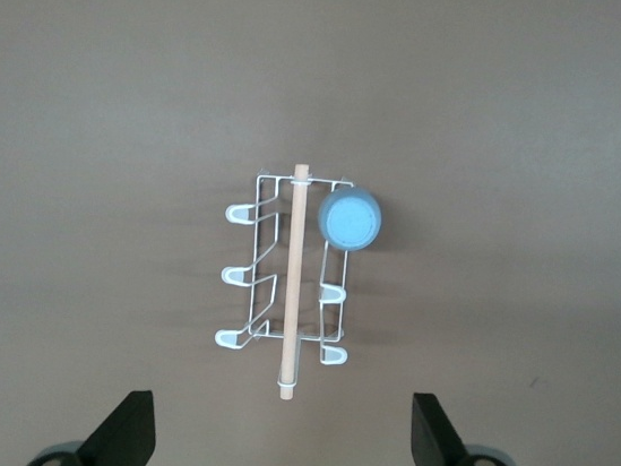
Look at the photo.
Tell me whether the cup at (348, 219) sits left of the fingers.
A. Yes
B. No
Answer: B
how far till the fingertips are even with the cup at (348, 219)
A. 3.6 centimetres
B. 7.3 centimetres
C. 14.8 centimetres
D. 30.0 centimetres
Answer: D
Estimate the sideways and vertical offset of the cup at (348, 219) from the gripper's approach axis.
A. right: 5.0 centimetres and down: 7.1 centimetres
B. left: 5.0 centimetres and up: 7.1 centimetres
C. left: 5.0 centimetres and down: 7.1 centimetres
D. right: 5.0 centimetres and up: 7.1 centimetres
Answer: D
